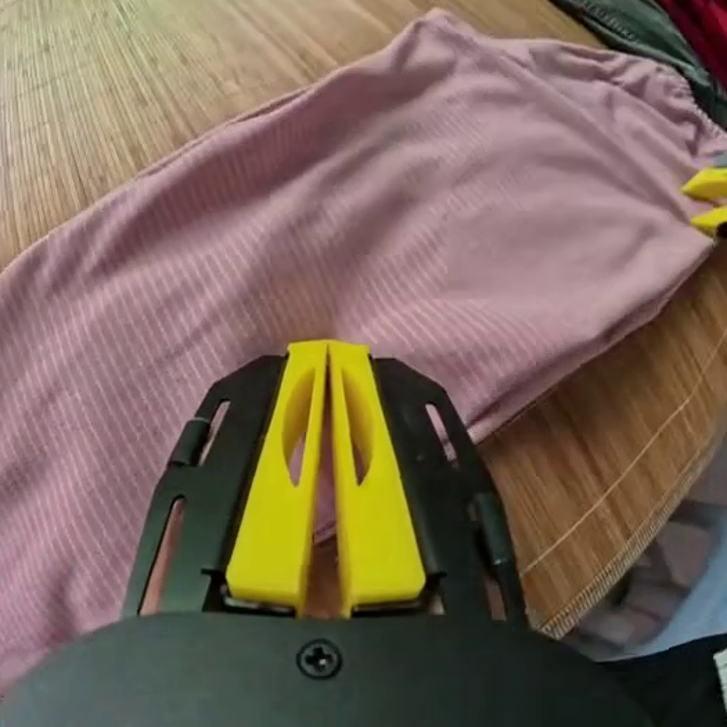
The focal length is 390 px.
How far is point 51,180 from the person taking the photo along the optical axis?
0.185 m

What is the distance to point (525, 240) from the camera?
21.7cm

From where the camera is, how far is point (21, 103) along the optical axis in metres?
0.194

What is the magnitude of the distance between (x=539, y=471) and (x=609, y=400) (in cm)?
7.0

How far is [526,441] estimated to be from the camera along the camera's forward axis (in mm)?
198

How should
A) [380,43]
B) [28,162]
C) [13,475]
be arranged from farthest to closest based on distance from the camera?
[380,43], [28,162], [13,475]

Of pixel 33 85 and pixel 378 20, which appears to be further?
pixel 378 20

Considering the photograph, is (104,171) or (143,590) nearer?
(143,590)

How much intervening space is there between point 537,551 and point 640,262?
20.3 cm

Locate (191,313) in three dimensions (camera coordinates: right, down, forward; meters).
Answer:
(-0.076, -0.022, 0.161)

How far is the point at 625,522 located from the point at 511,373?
0.129m

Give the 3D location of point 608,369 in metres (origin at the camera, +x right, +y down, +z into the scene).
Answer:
(0.155, 0.004, 0.222)

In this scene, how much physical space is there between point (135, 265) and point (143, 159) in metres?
0.095

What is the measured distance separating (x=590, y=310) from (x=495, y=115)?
154 millimetres

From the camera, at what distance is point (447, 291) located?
196 millimetres

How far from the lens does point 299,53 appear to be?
0.838 feet

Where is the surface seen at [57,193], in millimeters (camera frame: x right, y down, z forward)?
(-191, -109, 184)

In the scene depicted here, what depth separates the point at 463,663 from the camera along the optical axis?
47 mm

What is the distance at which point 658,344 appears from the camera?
23.9cm

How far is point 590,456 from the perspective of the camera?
205 mm

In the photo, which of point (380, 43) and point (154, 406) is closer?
point (154, 406)

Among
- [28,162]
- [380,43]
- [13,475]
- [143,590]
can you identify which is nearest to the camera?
[143,590]
